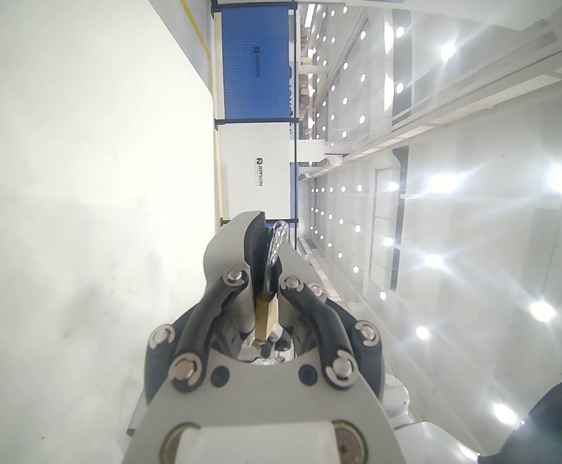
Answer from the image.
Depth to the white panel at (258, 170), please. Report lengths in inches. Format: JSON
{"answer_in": 121.2}
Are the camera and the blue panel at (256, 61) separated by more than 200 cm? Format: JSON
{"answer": true}
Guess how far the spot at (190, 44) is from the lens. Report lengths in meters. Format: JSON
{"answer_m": 2.043}
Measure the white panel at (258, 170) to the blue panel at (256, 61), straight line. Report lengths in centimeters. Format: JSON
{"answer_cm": 143.6}
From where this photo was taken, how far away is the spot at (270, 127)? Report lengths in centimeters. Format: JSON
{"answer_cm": 292.3}
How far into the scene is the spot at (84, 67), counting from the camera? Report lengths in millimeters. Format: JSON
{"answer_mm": 193}
